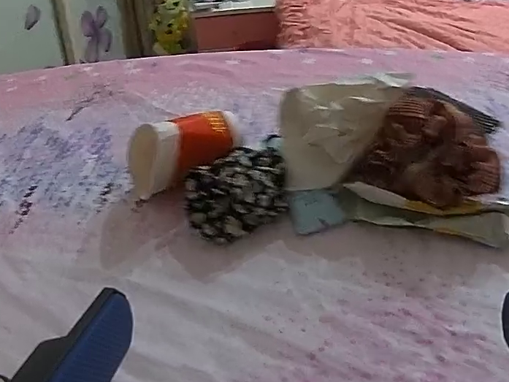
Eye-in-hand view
With pixel x increasing to the right, is the flattened wrapper located at (439, 216)'s x-coordinate minus the image centre's x negative or positive?
Answer:
positive
If this photo were mirrored top-to-bottom, would the flattened wrapper located at (439, 216) appear on the left or right of the paper cup located at (184, 154)?
Answer:
right
After mirroring the image top-to-bottom, which would appear higher, the paper cup located at (184, 154) or the flattened wrapper located at (439, 216)?
Answer:
the flattened wrapper
